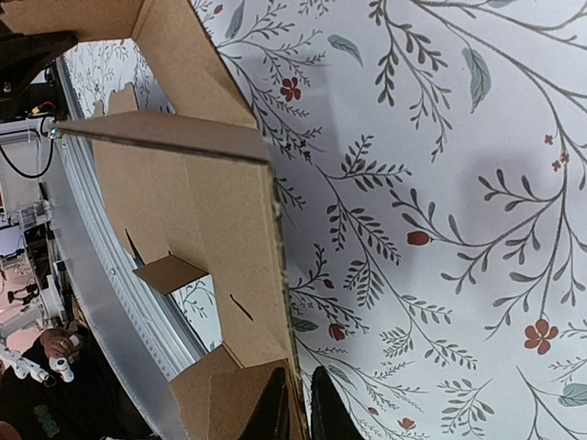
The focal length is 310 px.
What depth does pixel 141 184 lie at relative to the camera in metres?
0.249

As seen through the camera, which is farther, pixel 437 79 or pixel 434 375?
pixel 434 375

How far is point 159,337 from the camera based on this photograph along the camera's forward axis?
1.175ft

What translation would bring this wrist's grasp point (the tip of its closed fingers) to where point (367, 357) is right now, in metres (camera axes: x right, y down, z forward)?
(0.042, 0.030, 0.078)

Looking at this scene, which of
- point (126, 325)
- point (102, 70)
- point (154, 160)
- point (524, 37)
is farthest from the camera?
point (126, 325)

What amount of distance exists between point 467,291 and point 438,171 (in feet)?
0.188

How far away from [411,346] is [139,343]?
0.419 m

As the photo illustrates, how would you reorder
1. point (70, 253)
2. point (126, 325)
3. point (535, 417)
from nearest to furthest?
point (535, 417) < point (126, 325) < point (70, 253)

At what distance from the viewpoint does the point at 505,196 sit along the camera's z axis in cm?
11.0

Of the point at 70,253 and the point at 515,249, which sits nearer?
the point at 515,249

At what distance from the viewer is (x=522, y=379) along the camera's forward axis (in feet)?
0.380

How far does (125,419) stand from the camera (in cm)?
79.2

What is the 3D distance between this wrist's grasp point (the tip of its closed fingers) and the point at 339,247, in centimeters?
8.6

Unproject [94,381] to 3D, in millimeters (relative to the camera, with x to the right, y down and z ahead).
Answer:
(-713, 581, 847)

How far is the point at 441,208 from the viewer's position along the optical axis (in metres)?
0.129

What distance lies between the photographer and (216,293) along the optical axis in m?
0.224

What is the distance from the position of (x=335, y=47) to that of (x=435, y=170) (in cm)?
7.8

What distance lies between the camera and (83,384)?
0.825 m

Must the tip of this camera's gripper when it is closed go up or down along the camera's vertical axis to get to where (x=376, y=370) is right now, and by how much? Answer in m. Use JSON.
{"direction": "down", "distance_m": 0.039}

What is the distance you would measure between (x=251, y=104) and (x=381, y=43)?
0.086 meters

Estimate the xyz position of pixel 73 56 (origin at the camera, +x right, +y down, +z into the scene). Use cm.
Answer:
(-37.1, -27.2, 38.5)

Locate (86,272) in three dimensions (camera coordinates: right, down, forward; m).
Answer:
(-0.425, 0.111, 0.536)

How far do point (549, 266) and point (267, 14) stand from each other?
0.197 metres

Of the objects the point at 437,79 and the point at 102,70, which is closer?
the point at 437,79

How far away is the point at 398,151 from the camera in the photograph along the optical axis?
0.136 metres

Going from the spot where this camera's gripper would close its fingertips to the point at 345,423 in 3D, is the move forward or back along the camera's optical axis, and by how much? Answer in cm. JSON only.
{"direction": "back", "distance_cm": 3.3}
